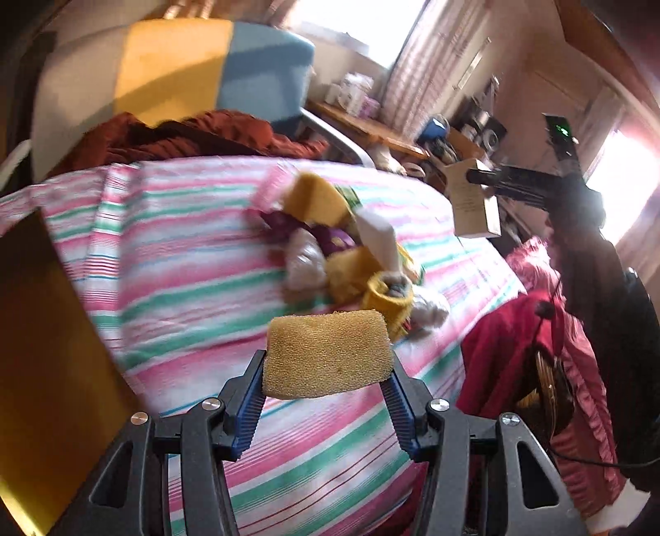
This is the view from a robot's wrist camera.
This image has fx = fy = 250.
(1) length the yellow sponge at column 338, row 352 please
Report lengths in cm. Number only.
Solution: 5.2
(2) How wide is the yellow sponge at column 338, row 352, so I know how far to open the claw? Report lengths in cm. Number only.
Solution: 3.3
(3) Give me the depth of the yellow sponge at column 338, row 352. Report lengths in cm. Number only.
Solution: 10.0
